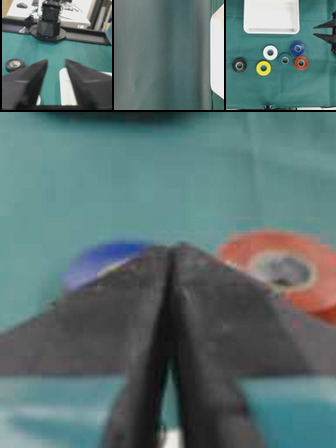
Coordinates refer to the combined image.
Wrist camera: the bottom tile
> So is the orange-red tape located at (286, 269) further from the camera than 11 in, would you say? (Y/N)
Y
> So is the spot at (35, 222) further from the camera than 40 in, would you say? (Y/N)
N
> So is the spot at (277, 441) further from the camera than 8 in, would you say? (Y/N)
N
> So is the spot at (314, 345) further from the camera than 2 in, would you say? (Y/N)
Y
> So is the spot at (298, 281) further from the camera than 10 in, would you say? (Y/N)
Y
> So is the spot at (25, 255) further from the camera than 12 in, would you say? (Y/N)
Y
